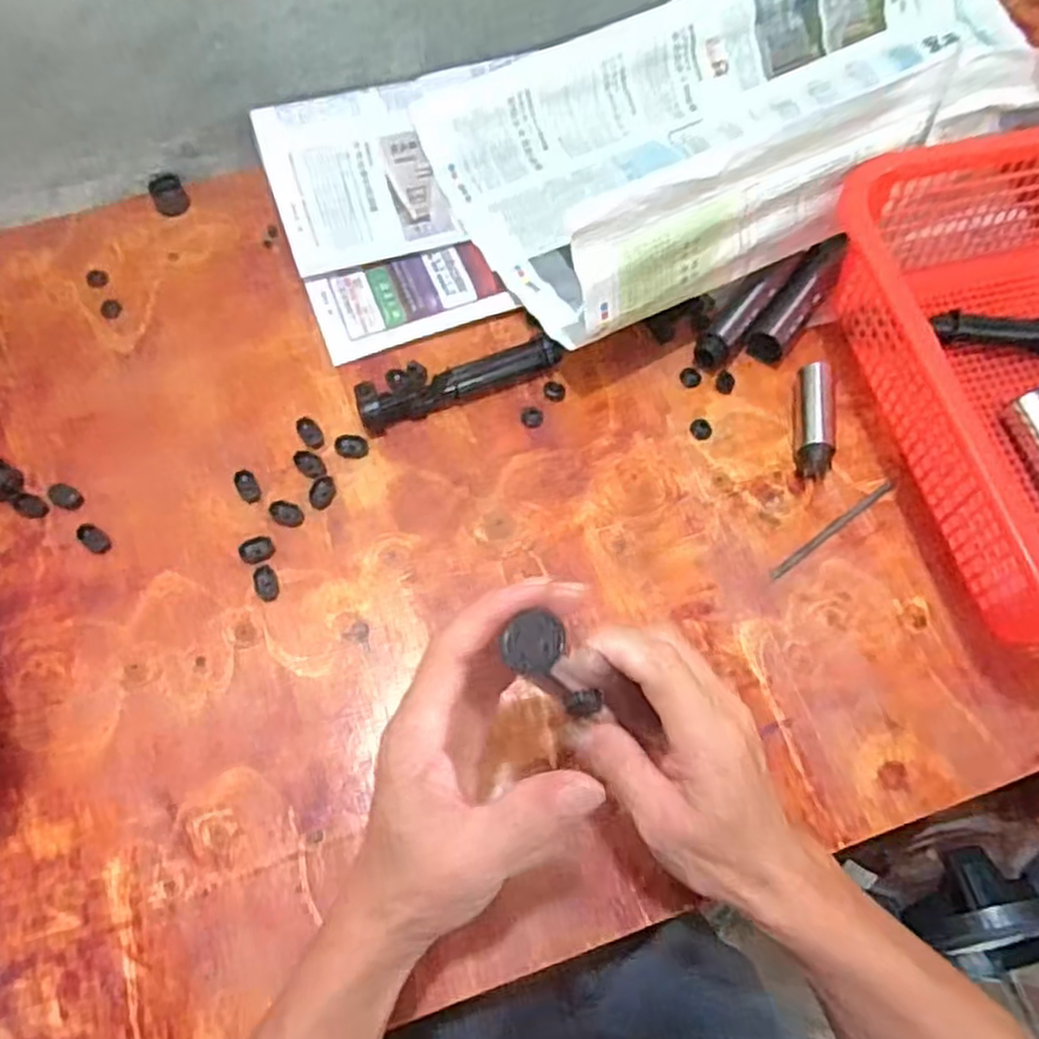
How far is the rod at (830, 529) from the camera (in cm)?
48.7
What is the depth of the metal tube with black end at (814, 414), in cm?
49.8
